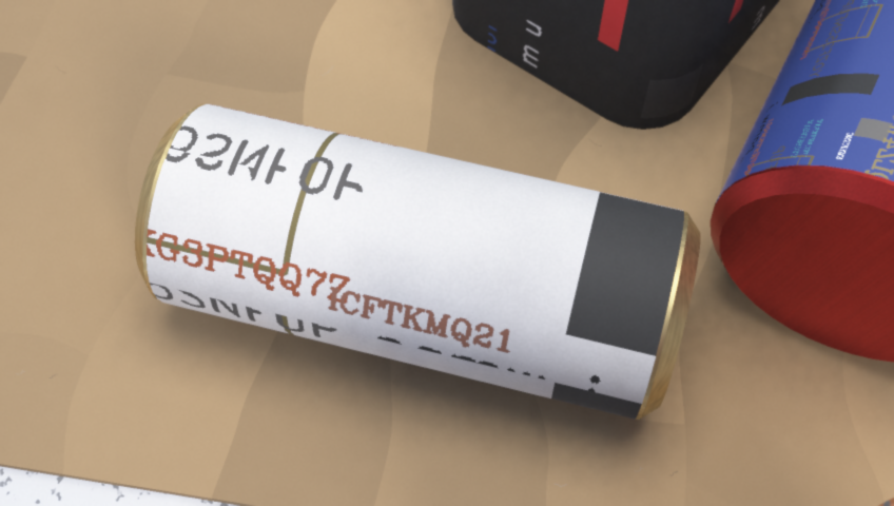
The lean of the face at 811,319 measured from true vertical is 0 deg.
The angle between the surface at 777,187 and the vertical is 30 deg.
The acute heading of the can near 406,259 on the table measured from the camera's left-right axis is 15 deg.
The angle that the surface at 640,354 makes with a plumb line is 42 deg.
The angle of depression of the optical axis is 61 deg.
